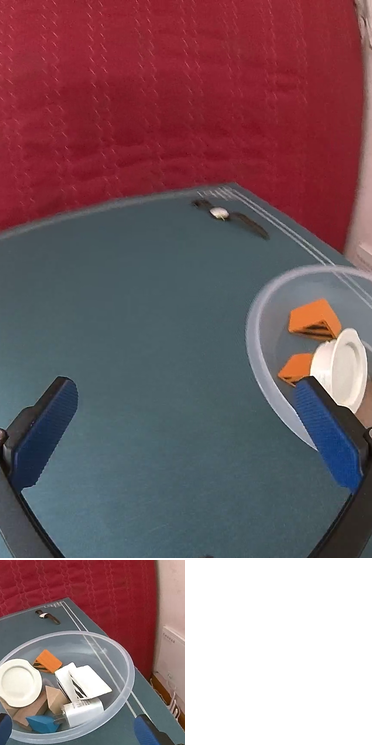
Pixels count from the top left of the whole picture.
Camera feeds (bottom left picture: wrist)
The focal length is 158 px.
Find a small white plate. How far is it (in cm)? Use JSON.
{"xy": [17, 682], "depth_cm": 21.3}
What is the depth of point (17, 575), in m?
0.552
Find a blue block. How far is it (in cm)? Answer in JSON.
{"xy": [42, 724], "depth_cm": 17.2}
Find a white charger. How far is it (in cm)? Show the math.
Pixel: (85, 710)
Edges: (55, 720), (102, 704)
Apparent size = √((102 - 55)² + (720 - 704)²) = 50 px
Actual size ≈ 5.9 cm
Distance from the camera = focal length × actual size / apparent size = 158 × 5.9 / 50 = 18.6 cm
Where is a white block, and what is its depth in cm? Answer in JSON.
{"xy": [85, 683], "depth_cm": 18.9}
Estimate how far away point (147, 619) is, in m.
0.796
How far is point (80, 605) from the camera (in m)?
0.685
